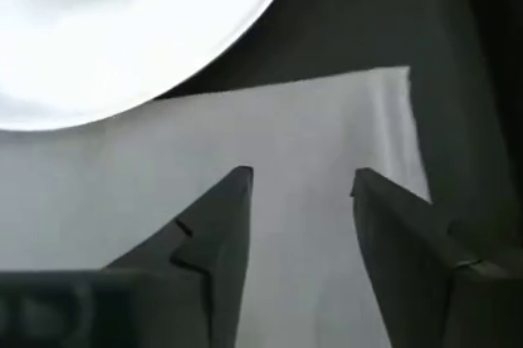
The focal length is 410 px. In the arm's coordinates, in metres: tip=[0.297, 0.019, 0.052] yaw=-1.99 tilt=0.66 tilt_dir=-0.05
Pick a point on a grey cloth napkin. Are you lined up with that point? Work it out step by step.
Grey cloth napkin: at (13, 201)
Where the gripper would land if lowered straight down: (339, 201)
Error right in the image ≈ -0.159 m
Error up in the image ≈ 0.001 m
Image right, in the arm's axes = (cos(yaw), sin(yaw)) = (cos(-1.99), sin(-1.99)) = (-0.407, -0.913)
Image up, in the arm's axes = (-sin(yaw), cos(yaw)) = (0.913, -0.407)
Move = error right * image right + error up * image up = -0.159 * (-0.407, -0.913) + 0.001 * (0.913, -0.407) = (0.066, 0.145) m
Goal = tip + move = (0.297, 0.019) + (0.066, 0.145) = (0.363, 0.164) m
Length of the move = sqrt(0.066^2 + 0.145^2) = 0.159 m
Lined up (within 0.02 m)? 0.159 >= 0.02, so no
